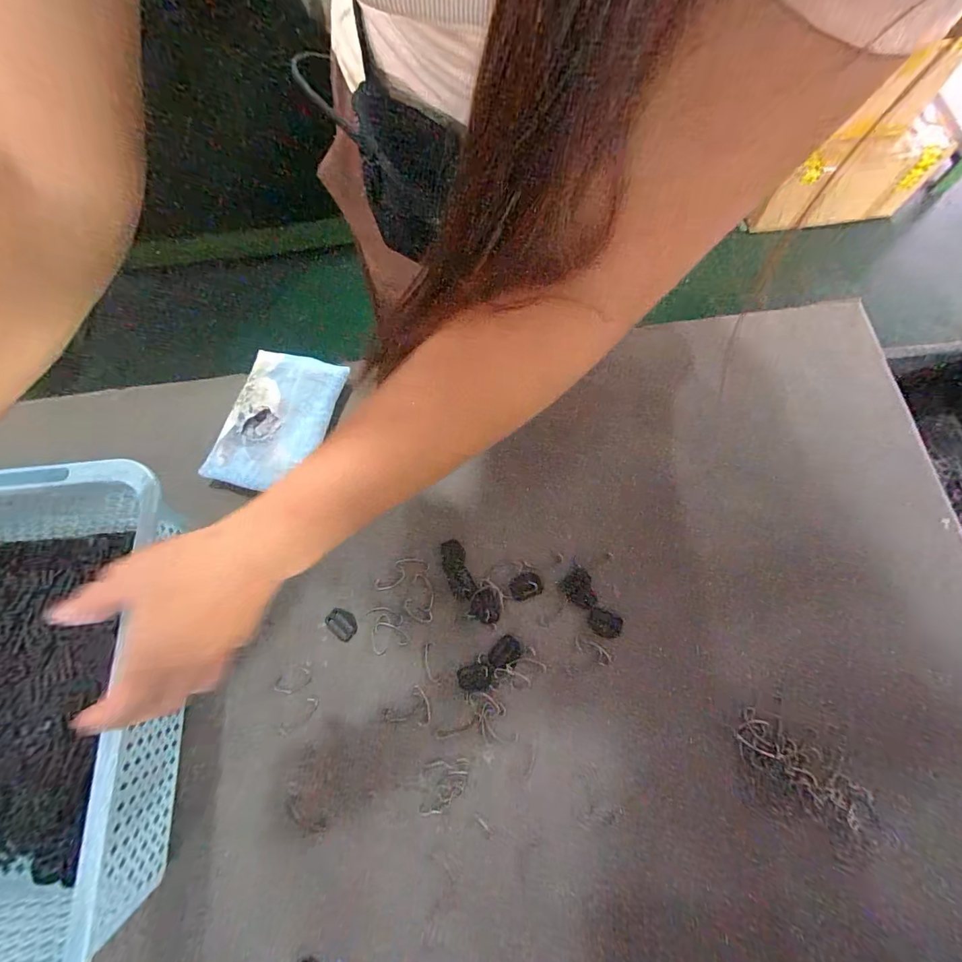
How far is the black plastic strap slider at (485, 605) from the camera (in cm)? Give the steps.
Opposite edges: (486, 585), (486, 625)
True size ≈ 4.0 cm
Size in the image = 625 - 585 = 40 px
Focal length ≈ 440 px
Distance from the camera = focal length · true size / size in the image = 440 · 4.0 / 40 = 44.0 cm
